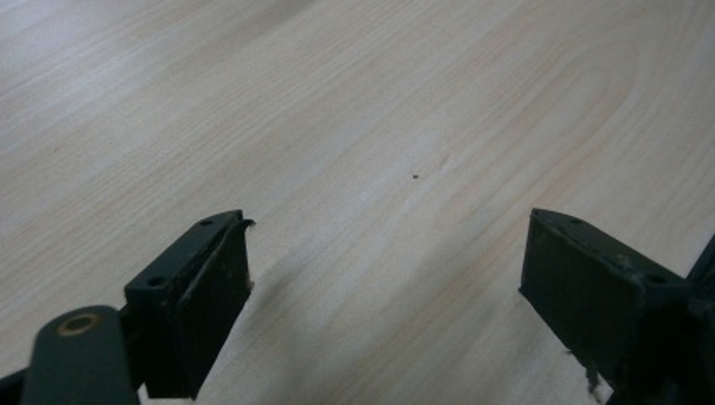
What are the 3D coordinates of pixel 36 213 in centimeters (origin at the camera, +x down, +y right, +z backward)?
(0.4, -11.1, -12.6)

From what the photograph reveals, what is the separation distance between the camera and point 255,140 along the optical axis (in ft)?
0.45

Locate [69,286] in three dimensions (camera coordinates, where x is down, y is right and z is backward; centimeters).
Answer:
(2.7, -9.2, -11.6)

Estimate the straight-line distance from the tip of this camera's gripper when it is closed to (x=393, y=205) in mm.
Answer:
16

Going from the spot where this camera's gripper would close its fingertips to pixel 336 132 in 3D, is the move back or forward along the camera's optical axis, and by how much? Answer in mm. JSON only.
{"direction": "forward", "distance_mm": 26}

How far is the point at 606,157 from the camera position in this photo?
13.6cm

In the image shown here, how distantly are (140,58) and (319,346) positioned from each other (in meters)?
0.14

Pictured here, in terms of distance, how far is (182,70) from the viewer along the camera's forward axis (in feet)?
0.50

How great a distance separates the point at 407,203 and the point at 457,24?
91mm

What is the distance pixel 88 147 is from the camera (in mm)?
136

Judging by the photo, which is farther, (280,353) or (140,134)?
(140,134)

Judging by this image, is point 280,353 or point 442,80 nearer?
point 280,353

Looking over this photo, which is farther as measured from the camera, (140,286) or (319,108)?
(319,108)

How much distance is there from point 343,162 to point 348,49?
0.06 meters

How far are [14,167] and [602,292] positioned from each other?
186 mm

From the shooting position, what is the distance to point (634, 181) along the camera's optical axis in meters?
0.13

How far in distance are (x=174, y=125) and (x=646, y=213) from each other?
176 mm

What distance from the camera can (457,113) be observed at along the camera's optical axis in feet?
0.47

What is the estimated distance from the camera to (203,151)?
5.36 inches

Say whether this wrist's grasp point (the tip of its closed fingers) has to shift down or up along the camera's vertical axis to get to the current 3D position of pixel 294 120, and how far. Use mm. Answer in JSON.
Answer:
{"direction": "up", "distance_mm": 39}

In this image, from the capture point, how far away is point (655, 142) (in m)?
0.14

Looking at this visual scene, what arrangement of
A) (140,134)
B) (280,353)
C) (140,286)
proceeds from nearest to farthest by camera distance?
(140,286) < (280,353) < (140,134)

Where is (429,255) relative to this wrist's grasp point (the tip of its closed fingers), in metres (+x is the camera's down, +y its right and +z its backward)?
(0.010, 0.014, -0.007)

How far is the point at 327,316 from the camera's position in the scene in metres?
0.11

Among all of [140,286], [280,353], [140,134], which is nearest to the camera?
[140,286]

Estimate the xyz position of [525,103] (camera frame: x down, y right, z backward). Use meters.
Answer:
(-0.040, 0.067, -0.146)

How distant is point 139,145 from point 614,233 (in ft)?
0.57
